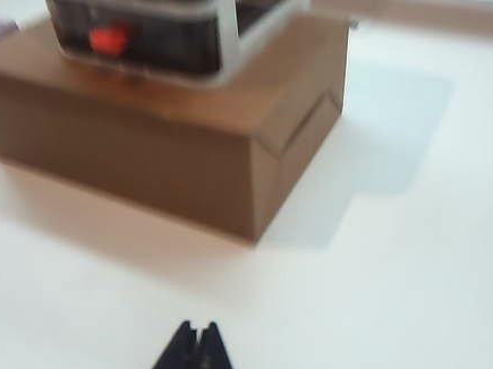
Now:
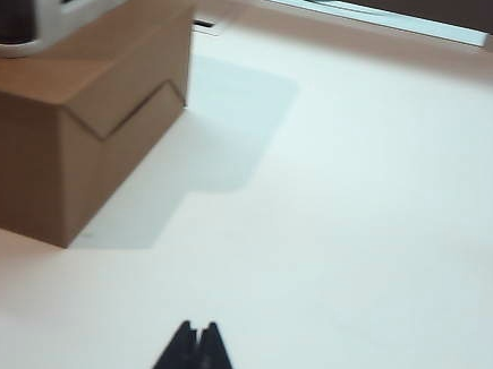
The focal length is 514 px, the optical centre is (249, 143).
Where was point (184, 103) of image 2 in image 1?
[340, 108]
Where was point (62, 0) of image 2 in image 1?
[239, 35]
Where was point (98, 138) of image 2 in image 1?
[275, 156]
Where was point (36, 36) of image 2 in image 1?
[222, 70]
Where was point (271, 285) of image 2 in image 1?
[446, 286]
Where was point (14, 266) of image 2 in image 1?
[215, 265]
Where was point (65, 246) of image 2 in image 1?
[254, 243]
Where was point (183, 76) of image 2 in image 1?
[339, 85]
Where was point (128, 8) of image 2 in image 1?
[289, 30]
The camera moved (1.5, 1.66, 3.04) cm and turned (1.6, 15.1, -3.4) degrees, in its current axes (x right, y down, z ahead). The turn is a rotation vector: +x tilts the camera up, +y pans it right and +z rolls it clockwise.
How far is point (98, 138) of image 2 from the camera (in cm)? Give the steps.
Match in image 1: (275, 156)
Lens distortion: small
Corrected for the turn = (275, 156) rotated by (-1.6, -15.1, 3.4) degrees = (137, 168)
Disparity in x = 137 − 98 = 39 px
Pixels from centre = 137 − 249 = -112 px
Depth = (focal length × move right − pixels from centre × move ahead) ÷ disparity = (514 × 1.5 − (-112) × 3.04) ÷ 39 = (771 − (-340.48)) ÷ 39 = 1111.48 ÷ 39 = 28.5 cm
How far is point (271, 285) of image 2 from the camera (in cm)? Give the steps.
Match in image 1: (446, 286)
Lens distortion: small
Corrected for the turn = (446, 286) rotated by (-1.6, -15.1, 3.4) degrees = (294, 300)
Disparity in x = 294 − 271 = 23 px
Pixels from centre = 294 − 249 = 45 px
Depth = (focal length × move right − pixels from centre × move ahead) ÷ disparity = (514 × 1.5 − 45 × 3.04) ÷ 23 = (771 − 136.8) ÷ 23 = 634.2 ÷ 23 = 27.6 cm
